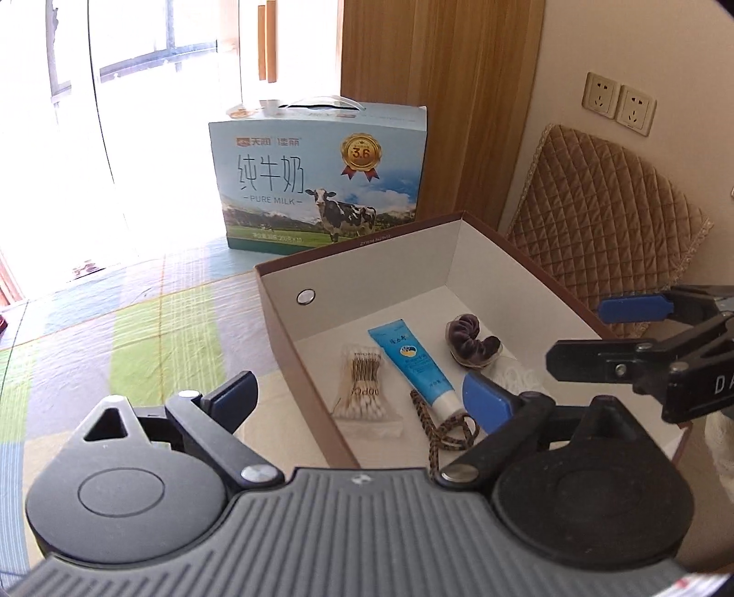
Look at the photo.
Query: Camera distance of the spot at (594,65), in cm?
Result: Roughly 48.0 cm.
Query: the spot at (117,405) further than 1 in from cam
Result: Yep.
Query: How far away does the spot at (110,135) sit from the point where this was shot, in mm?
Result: Roughly 1048 mm.
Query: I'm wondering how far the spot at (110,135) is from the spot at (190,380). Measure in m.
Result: Roughly 1.367 m.
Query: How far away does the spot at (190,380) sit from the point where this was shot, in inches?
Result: Roughly 13.1 in.
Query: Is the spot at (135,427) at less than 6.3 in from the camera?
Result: Yep.
